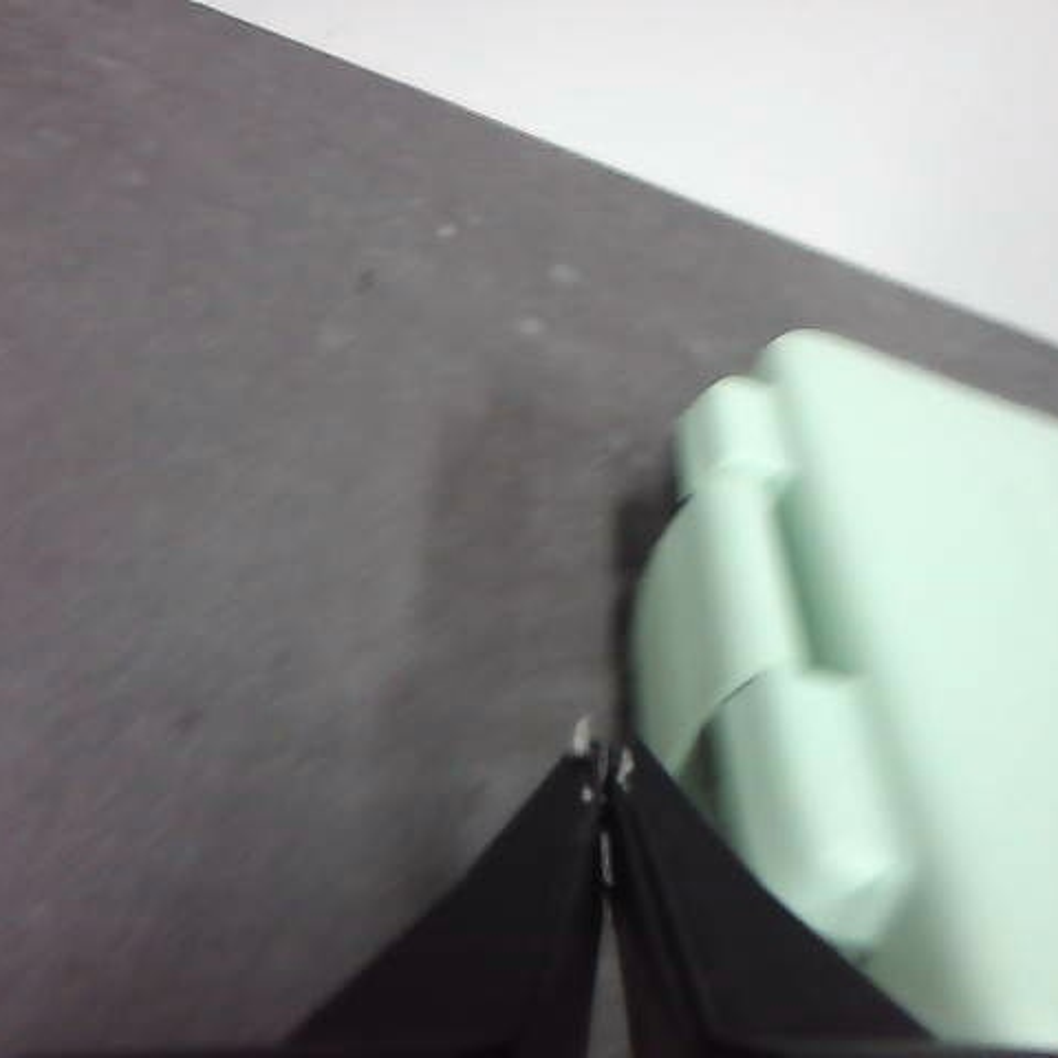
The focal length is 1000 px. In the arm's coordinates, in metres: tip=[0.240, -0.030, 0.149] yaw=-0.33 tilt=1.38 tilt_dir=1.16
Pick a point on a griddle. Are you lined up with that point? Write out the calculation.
Griddle: pixel (990, 706)
Where the gripper would land if lowered vertically: below the picture
Error right in the picture ≈ 0.101 m
Error up in the picture ≈ 0.079 m
Picture right, in the arm's axes = (cos(yaw), sin(yaw)) = (cos(-0.33), sin(-0.33)) = (0.946, -0.324)
Picture up, in the arm's axes = (-sin(yaw), cos(yaw)) = (0.324, 0.946)
Move = error right × picture right + error up × picture up = 0.101 × (0.946, -0.324) + 0.079 × (0.324, 0.946) = (0.121, 0.042) m
New position = tip + move = (0.240, -0.030) + (0.121, 0.042) = (0.361, 0.012) m
Length of the move = √(0.121² + 0.042²) = 0.128 m
Lined up (within 0.02 m)? 0.128 ≥ 0.02, so no
